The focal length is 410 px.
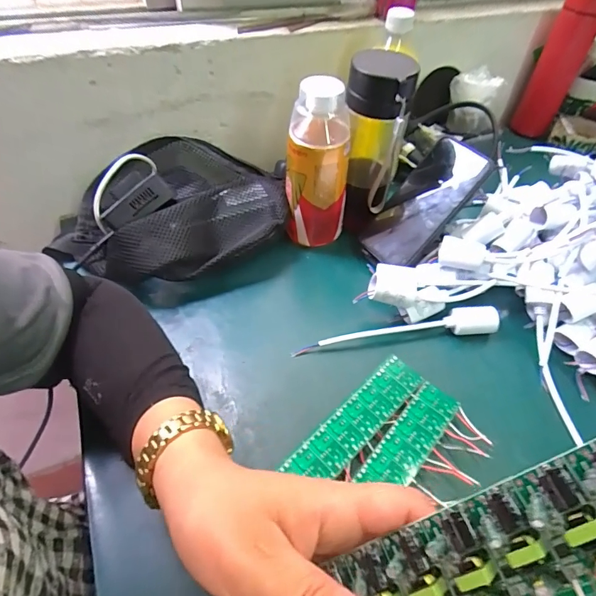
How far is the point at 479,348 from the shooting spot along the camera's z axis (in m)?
0.431

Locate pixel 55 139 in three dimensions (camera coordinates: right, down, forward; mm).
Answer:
(-276, -181, 475)

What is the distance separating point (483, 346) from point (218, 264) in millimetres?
298

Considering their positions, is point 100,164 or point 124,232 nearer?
point 124,232

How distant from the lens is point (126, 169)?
47.2cm

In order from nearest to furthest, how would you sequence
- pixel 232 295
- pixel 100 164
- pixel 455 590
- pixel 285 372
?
pixel 455 590 → pixel 285 372 → pixel 232 295 → pixel 100 164

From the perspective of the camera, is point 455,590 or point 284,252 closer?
point 455,590

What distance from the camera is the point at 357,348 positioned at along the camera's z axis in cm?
42.5

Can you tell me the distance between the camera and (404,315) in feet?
1.426

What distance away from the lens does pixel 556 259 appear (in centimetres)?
41.7

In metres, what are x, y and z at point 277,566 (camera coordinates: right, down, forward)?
(-0.007, 0.104, 0.165)

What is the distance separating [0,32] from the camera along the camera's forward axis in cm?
43.8

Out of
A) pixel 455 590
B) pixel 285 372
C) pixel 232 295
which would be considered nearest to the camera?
pixel 455 590

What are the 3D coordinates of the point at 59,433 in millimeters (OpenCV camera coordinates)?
(-514, 291, 930)

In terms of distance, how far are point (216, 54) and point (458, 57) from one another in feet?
1.189

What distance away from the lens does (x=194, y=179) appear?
0.522 m

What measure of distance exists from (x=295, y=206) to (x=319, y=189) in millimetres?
40

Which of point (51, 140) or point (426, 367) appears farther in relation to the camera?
point (51, 140)

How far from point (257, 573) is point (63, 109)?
1.616 feet

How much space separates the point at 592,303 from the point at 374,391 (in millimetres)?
251

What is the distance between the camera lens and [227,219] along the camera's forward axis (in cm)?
47.3

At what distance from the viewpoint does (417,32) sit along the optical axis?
1.666 feet

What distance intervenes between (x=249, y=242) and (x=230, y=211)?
0.055m
